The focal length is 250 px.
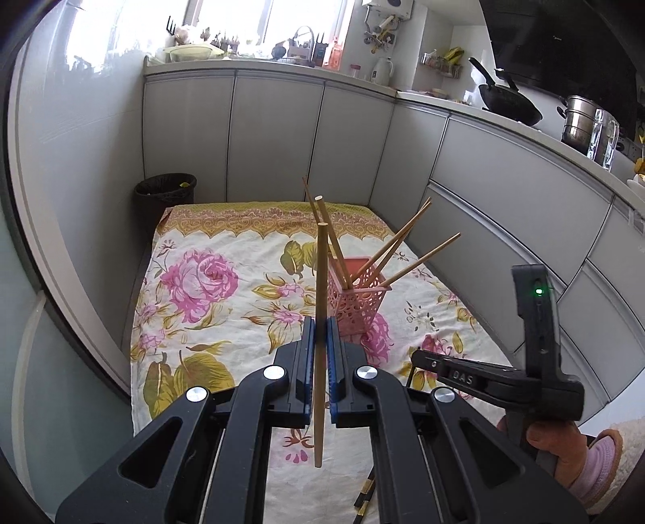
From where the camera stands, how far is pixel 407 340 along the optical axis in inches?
15.21

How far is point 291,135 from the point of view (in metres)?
1.028

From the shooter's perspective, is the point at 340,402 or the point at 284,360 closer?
the point at 340,402

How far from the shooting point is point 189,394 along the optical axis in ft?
0.200

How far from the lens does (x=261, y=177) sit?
3.633 feet

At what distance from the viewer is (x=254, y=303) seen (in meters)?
0.395

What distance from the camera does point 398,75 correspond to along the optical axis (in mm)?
1302

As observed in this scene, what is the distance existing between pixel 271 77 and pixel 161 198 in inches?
26.32

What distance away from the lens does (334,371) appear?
8.1 centimetres

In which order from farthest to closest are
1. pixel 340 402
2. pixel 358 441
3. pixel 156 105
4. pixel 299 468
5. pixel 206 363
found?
pixel 156 105, pixel 206 363, pixel 358 441, pixel 299 468, pixel 340 402

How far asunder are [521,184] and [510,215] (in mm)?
117

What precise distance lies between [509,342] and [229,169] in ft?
4.434

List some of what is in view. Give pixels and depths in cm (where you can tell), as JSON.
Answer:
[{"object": "floral cloth", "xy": [210, 282], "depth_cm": 40.6}, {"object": "black waste bin", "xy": [165, 193]}, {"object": "wok", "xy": [508, 105], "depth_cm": 66.3}, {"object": "wooden chopstick", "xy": [320, 282]}, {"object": "pink lattice holder", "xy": [355, 306], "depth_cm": 33.9}]

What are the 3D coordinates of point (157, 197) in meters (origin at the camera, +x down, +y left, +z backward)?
(-0.224, 0.554, -0.681)

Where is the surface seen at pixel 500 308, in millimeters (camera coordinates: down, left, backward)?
(163, -644, -725)

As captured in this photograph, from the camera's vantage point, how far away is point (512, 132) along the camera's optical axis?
1.863 ft

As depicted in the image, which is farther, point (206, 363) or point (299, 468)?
point (206, 363)

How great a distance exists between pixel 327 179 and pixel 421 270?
849 mm
